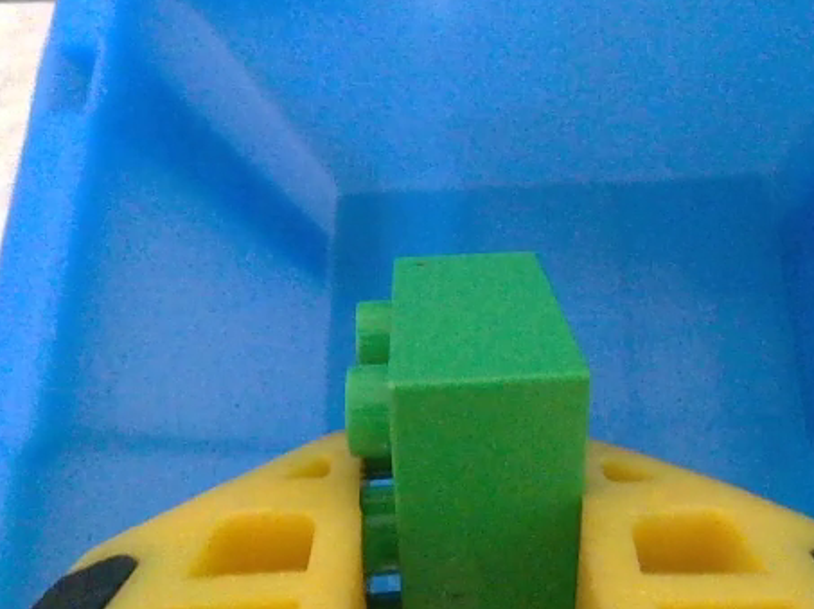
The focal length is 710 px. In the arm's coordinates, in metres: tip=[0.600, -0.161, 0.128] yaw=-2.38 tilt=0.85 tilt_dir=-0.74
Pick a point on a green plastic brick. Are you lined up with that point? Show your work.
Green plastic brick: pixel (484, 426)
Where the gripper would land if lowered straight down: (470, 479)
Gap right in the picture ≈ 0.003 m
Gap up in the picture ≈ 0.004 m
Picture right, in the arm's axes = (cos(yaw), sin(yaw)) = (cos(-2.38), sin(-2.38)) = (-0.724, -0.690)
Picture up, in the arm's axes = (-sin(yaw), cos(yaw)) = (0.690, -0.724)
Move = gap right × picture right + gap up × picture up = 0.003 × (-0.724, -0.690) + 0.004 × (0.690, -0.724) = (0.001, -0.005) m
Goal = tip + move = (0.600, -0.161) + (0.001, -0.005) = (0.601, -0.166) m
Length of the move = √(0.001² + (-0.005)²) = 0.005 m
Lined up (within 0.02 m)? 0.005 < 0.02, so yes
